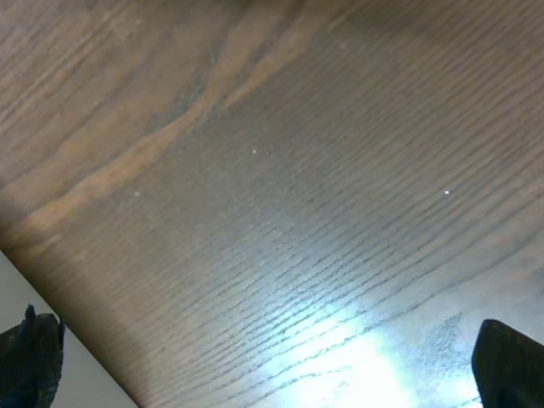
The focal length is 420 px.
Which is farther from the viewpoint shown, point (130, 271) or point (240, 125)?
point (130, 271)

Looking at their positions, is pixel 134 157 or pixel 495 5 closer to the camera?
pixel 495 5

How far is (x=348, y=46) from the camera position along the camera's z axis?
9.08 inches

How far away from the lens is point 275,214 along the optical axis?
254 millimetres

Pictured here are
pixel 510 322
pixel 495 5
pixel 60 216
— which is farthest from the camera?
pixel 60 216

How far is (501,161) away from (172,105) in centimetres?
19.1

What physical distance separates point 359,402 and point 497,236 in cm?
13.4

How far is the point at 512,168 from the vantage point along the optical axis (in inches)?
9.08

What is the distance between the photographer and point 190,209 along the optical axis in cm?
26.1

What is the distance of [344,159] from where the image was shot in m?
0.242

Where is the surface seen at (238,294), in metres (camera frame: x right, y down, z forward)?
(-0.022, 0.058, 0.267)

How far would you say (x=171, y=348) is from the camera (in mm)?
281

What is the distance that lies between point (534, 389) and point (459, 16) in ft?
0.668

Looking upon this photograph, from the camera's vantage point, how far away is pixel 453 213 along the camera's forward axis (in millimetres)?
240

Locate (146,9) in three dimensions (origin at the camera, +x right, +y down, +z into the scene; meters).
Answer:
(-0.074, -0.115, 0.242)

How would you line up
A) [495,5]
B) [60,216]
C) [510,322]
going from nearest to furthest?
[495,5], [510,322], [60,216]

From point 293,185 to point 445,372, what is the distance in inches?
5.88

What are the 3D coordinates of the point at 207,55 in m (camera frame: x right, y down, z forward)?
(-0.038, -0.087, 0.242)

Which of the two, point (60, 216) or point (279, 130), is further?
point (60, 216)

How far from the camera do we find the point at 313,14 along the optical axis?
0.754 feet

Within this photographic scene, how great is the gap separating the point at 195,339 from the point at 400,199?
0.524 feet

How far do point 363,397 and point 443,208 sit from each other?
0.131 metres

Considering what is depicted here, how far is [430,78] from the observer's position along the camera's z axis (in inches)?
8.97
